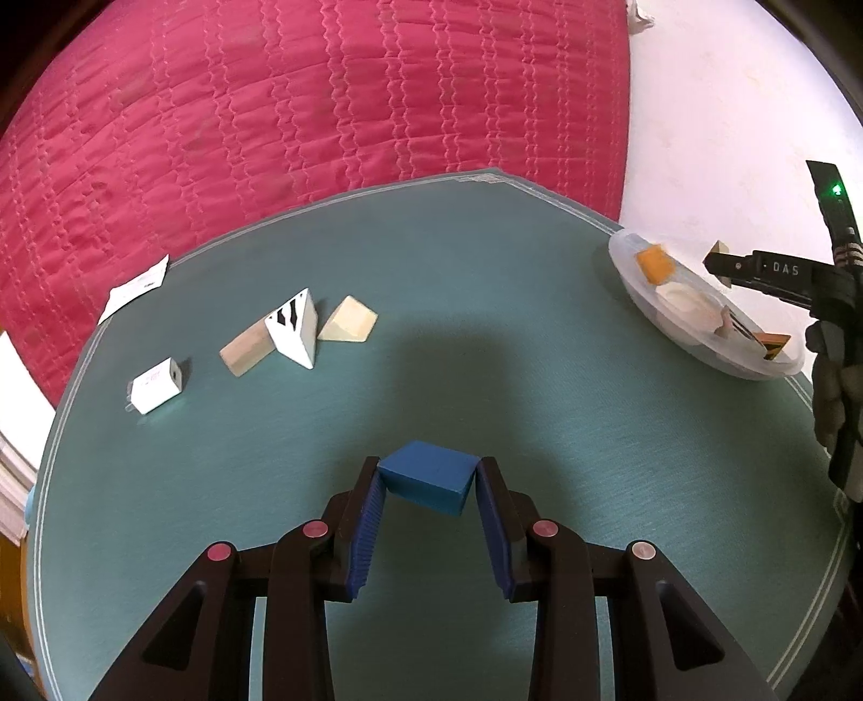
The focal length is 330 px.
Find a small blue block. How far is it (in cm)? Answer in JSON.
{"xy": [430, 475], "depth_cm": 10.6}
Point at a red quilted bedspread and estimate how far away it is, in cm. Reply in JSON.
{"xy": [346, 108], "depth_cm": 42.1}
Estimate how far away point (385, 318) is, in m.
0.247
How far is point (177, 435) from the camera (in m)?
0.182
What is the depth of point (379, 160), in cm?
51.4
